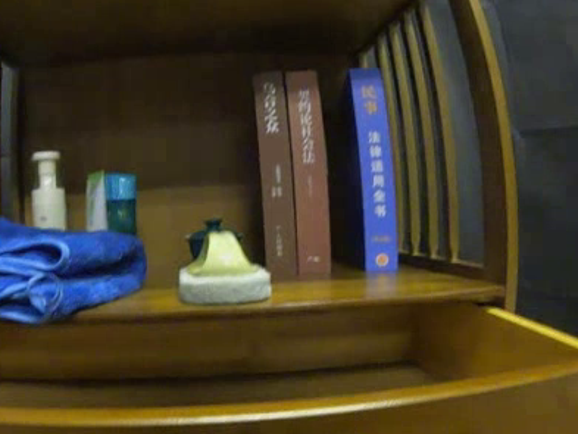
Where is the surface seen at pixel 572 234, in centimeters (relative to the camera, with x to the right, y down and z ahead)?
(56.4, 1.5, 83.4)

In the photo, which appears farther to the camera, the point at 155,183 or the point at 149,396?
the point at 155,183

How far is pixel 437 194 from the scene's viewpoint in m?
0.528

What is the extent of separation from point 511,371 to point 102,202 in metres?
0.488

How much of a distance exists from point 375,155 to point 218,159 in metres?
0.249

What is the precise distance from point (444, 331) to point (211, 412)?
325 mm

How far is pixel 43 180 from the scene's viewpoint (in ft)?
1.761

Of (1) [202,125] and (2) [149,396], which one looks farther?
(1) [202,125]

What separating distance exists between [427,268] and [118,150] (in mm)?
458

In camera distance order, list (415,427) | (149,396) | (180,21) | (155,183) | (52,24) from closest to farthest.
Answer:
(415,427) → (149,396) → (52,24) → (180,21) → (155,183)

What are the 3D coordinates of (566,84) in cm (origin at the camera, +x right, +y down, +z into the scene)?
(57.9, -33.0, 83.6)

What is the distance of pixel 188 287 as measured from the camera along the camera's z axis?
35.8 centimetres

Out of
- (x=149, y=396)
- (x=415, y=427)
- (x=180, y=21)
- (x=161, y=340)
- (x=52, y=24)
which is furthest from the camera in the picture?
(x=180, y=21)

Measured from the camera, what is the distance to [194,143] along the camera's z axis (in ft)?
2.245

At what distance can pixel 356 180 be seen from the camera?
1.833 ft

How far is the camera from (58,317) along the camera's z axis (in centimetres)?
30.3

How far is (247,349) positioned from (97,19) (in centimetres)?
47.7

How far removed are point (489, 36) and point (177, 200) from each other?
1.575ft

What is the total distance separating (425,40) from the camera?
50.1cm

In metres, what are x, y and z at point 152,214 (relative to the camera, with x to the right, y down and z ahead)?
(-0.194, -0.008, 0.670)

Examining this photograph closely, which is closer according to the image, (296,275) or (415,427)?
(415,427)

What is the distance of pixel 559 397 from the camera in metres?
0.187

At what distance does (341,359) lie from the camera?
475 millimetres
